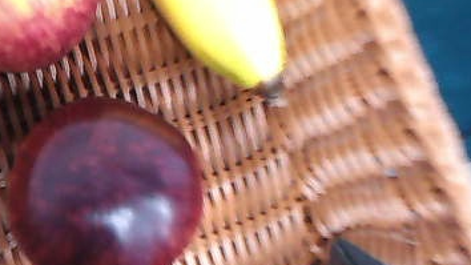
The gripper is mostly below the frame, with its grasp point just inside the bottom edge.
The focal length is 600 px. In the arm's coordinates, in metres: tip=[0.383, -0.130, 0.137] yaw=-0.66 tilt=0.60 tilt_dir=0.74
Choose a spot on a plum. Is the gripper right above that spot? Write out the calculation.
Plum: at (107, 192)
Going straight down, the gripper lands at: (134, 260)
Offset right in the image ~ -0.009 m
Offset up in the image ~ 0.018 m
Image right, in the arm's axes = (cos(yaw), sin(yaw)) = (cos(-0.66), sin(-0.66)) = (0.790, -0.613)
Image up, in the arm's axes = (-sin(yaw), cos(yaw)) = (0.613, 0.790)
Move = offset right * image right + offset up * image up = -0.009 * (0.790, -0.613) + 0.018 * (0.613, 0.790) = (0.004, 0.020) m
Target = tip + move = (0.383, -0.130) + (0.004, 0.020) = (0.387, -0.110) m
Length of the move = sqrt(0.004**2 + 0.020**2) = 0.02040 m
Lined up (within 0.02 m)? 0.02040 >= 0.02, so no
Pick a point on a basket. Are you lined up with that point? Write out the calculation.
Basket: at (379, 141)
Going straight down, the gripper lands at: (134, 260)
Offset right in the image ~ 0.083 m
Offset up in the image ~ 0.038 m
Image right, in the arm's axes = (cos(yaw), sin(yaw)) = (cos(-0.66), sin(-0.66)) = (0.790, -0.613)
Image up, in the arm's axes = (-sin(yaw), cos(yaw)) = (0.613, 0.790)
Move = offset right * image right + offset up * image up = 0.083 * (0.790, -0.613) + 0.038 * (0.613, 0.790) = (0.089, -0.021) m
Target = tip + move = (0.383, -0.130) + (0.089, -0.021) = (0.472, -0.151) m
Length of the move = sqrt(0.089**2 + (-0.021)**2) = 0.091 m
Lined up (within 0.02 m)? 0.091 >= 0.02, so no
